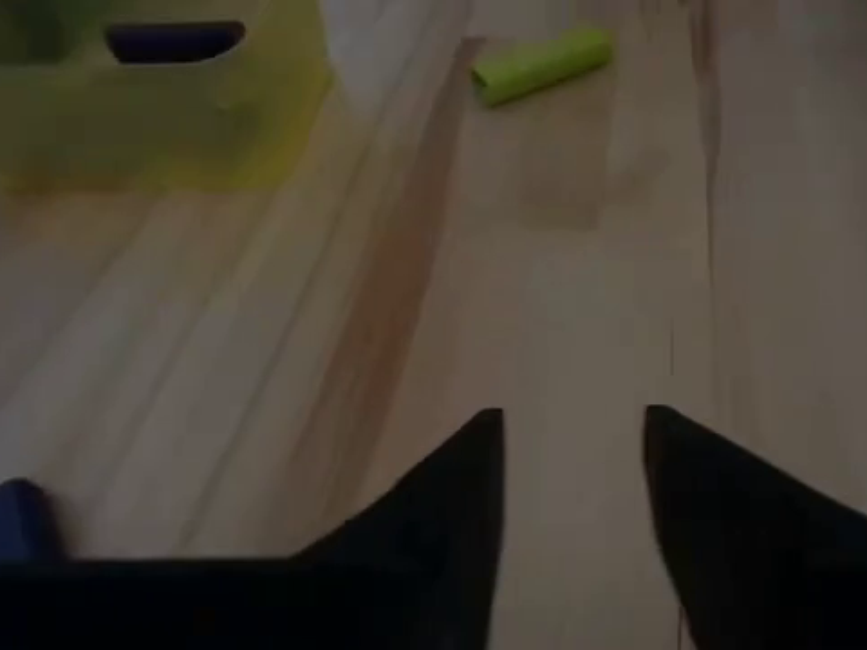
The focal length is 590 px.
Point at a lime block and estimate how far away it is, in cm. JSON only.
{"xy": [542, 65], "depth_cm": 30.1}
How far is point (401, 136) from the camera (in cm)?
29.1
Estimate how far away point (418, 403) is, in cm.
20.6
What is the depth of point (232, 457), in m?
0.199
